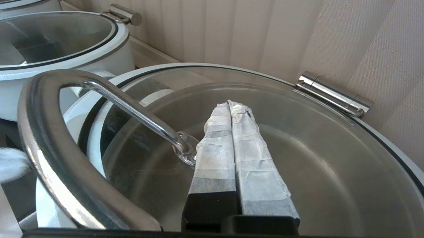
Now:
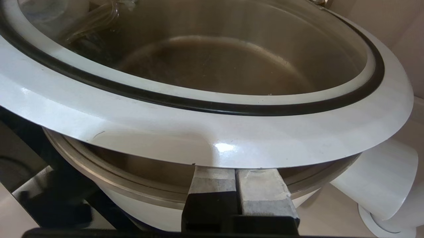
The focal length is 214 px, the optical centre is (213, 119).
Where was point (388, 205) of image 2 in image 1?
out of view
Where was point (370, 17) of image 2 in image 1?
[415, 125]
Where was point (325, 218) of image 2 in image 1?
out of view
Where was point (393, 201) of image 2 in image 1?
out of view
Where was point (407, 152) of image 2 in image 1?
out of view
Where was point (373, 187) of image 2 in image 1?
out of view
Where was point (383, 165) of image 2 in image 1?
out of view
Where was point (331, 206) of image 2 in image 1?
out of view
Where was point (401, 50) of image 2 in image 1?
out of view
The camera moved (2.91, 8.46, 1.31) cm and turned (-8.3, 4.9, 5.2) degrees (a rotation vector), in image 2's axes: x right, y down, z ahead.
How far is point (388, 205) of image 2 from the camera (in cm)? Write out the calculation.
In image 1: out of view, so can't triangulate
Depth: about 16.1 cm
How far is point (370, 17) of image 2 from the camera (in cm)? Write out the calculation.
In image 1: (415, 125)
Lens distortion: small
With the camera's turn undone = (415, 125) rotated by (8.3, -4.9, -5.2) degrees = (383, 78)
Shift in y = 78 - 17 = 61 px
Pixels from centre = 78 - 119 = -41 px
Depth = (focal length * move down - pixels from centre * move ahead) / shift = (214 * 8.46 - (-41) * 1.31) / 61 = (1810.44 - (-53.71)) / 61 = 1864.15 / 61 = 30.6 cm
